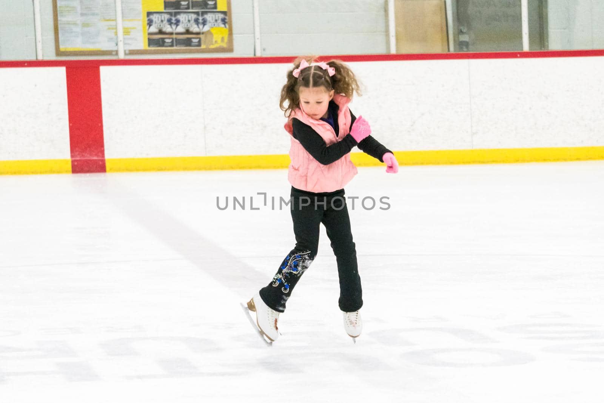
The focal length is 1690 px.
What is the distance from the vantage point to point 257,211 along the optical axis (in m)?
12.5

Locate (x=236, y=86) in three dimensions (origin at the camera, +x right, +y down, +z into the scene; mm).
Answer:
(-791, -1399, 20547)

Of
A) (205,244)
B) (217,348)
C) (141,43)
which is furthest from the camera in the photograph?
(141,43)

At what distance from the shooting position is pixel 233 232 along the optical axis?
10.3 meters

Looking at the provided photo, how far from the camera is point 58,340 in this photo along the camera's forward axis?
17.8 ft

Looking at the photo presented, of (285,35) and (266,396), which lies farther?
(285,35)

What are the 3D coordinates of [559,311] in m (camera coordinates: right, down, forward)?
(0.90, 0.39, 5.95)

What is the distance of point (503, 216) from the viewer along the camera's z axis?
11.3m

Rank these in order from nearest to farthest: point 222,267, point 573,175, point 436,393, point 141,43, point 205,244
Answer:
point 436,393 → point 222,267 → point 205,244 → point 573,175 → point 141,43

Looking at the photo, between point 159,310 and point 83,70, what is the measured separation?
46.8 ft

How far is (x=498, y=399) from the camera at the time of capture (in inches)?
160

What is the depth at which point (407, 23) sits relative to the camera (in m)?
21.0

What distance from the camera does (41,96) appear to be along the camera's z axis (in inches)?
794

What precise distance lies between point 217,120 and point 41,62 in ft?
7.24

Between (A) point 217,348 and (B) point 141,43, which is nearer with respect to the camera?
(A) point 217,348

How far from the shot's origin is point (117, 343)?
534cm

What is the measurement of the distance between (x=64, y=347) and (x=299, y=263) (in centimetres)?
78

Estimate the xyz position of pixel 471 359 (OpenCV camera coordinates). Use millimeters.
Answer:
(478, 445, 4773)

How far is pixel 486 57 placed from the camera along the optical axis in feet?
68.9

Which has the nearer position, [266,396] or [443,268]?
[266,396]

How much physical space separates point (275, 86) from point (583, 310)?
14.9 meters

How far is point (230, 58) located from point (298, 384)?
16.4 metres

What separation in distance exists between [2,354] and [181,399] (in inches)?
44.1
